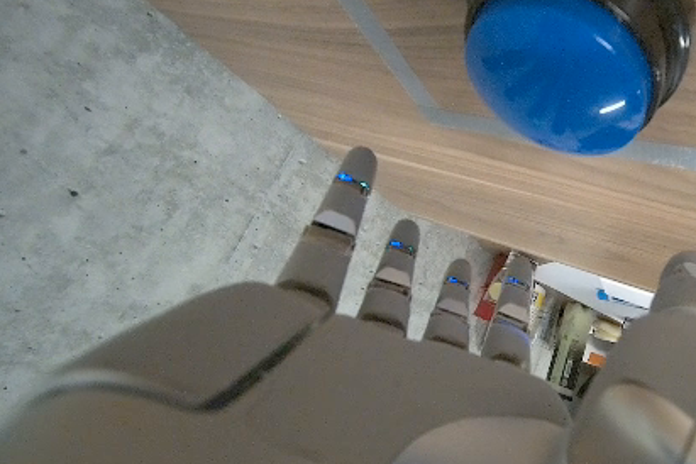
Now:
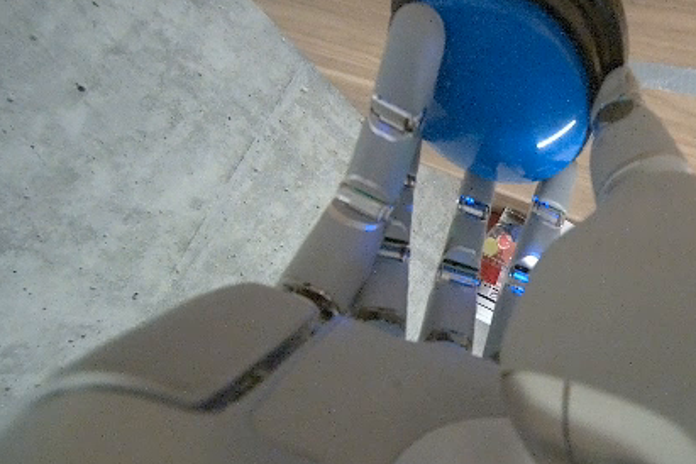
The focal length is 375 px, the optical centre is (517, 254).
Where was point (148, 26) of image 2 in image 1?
[142, 123]
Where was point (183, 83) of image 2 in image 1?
[178, 173]
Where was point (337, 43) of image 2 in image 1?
[333, 120]
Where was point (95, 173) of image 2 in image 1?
[89, 275]
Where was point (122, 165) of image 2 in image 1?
[118, 263]
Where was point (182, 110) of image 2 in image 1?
[178, 200]
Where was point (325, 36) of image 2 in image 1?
[321, 114]
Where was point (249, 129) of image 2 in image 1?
[248, 208]
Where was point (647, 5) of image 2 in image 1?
hidden
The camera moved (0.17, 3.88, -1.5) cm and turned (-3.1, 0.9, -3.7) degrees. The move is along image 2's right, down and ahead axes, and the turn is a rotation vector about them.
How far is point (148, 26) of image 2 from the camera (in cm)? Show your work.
Match in image 1: (142, 123)
Lens distortion: small, but non-square pixels can throw off triangulation
Depth ≈ 30.4 cm
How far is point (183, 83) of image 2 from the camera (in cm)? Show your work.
Match in image 1: (178, 173)
Lens distortion: small, but non-square pixels can throw off triangulation
Depth ≈ 33.6 cm
